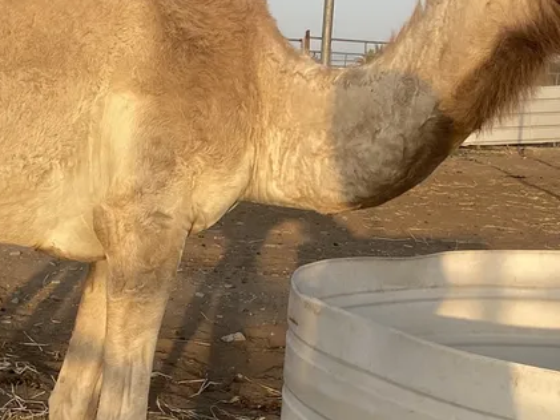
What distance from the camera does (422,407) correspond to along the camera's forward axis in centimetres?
316

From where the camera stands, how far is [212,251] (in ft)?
34.4

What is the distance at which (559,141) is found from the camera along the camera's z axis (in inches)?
880

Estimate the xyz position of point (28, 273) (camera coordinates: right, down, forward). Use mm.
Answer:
(-2109, 528, 8987)

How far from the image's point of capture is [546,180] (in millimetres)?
16969

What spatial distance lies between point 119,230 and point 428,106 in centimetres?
98

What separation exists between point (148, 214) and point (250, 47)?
0.67 metres

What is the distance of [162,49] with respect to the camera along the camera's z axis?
3.22 meters

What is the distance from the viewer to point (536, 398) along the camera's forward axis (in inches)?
118

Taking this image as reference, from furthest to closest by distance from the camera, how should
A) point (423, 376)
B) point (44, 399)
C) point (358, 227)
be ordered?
point (358, 227) > point (44, 399) > point (423, 376)

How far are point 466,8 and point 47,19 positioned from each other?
4.05 feet

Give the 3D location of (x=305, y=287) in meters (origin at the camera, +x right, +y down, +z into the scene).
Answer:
(0.09, 0.28, 4.01)

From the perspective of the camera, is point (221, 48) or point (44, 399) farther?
point (44, 399)

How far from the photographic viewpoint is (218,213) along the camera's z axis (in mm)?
3350

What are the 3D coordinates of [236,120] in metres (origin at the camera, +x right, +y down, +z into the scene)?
(-0.14, -0.27, 3.34)

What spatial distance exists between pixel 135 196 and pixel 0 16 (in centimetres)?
65

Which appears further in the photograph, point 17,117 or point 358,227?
point 358,227

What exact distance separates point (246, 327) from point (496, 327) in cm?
363

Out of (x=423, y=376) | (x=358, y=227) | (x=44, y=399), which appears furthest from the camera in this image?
(x=358, y=227)

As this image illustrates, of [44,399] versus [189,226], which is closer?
[189,226]

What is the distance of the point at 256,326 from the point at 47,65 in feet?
16.4

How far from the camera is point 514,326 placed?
4496 mm

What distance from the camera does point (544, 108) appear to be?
22.1 metres
